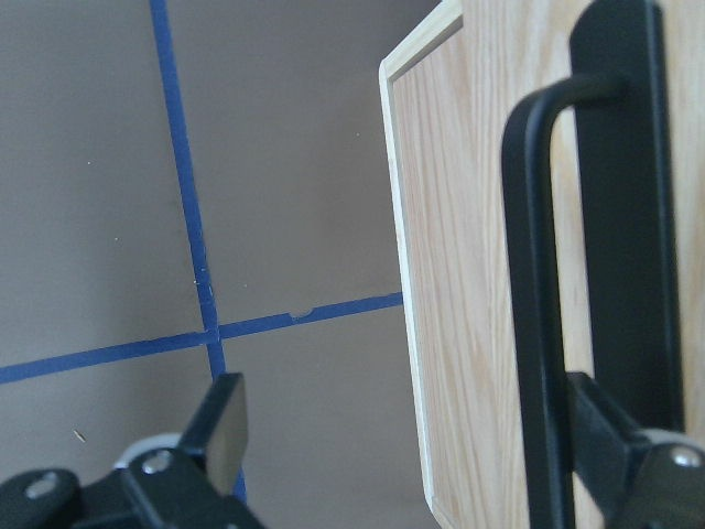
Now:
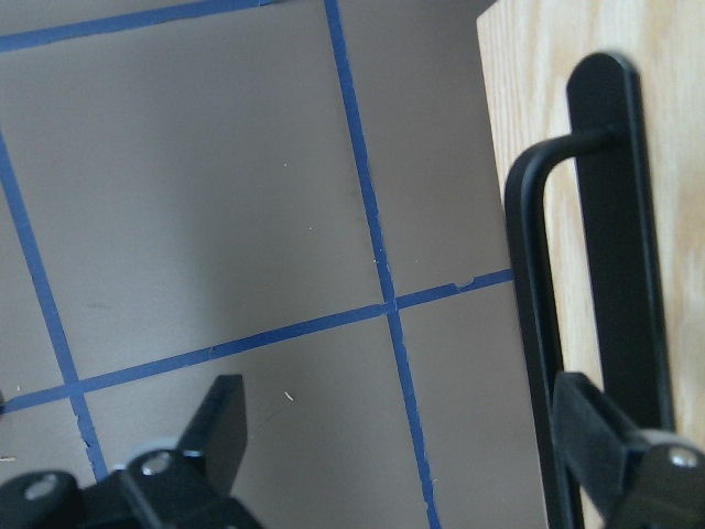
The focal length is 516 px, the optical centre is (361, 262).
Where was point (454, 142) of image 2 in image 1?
[295, 155]
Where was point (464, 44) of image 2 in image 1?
[310, 50]
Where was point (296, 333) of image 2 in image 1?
[93, 361]
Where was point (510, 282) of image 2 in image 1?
[354, 315]
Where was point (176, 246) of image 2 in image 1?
out of view
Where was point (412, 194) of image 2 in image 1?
[243, 209]
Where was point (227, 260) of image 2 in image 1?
[9, 270]
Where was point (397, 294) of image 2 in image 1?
[220, 322]
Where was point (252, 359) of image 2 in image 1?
[35, 390]
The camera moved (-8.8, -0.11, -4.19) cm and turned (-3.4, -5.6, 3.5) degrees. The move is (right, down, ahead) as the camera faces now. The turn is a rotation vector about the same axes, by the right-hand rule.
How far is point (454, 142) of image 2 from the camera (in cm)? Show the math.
In image 1: (295, 155)
Lens distortion: small
With the camera's turn undone = (295, 155) rotated by (3.4, 5.6, -3.5) degrees = (338, 126)
Disparity in x = 338 - 454 = -116 px
Pixels from centre = 338 - 361 = -23 px
Depth = (focal length * move right - pixels from centre * move ahead) / disparity = (516 * (-8.8) - (-23) * (-4.19)) / (-116) = (-4540.8 - 96.37) / (-116) = -4637.17 / (-116) = 40.0 cm
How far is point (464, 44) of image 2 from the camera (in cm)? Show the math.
In image 1: (310, 50)
Lens distortion: small
With the camera's turn undone = (310, 50) rotated by (3.4, 5.6, -3.5) degrees = (346, 17)
Disparity in x = 346 - 464 = -118 px
Pixels from centre = 346 - 361 = -15 px
Depth = (focal length * move right - pixels from centre * move ahead) / disparity = (516 * (-8.8) - (-15) * (-4.19)) / (-118) = (-4540.8 - 62.85) / (-118) = -4603.65 / (-118) = 39.0 cm
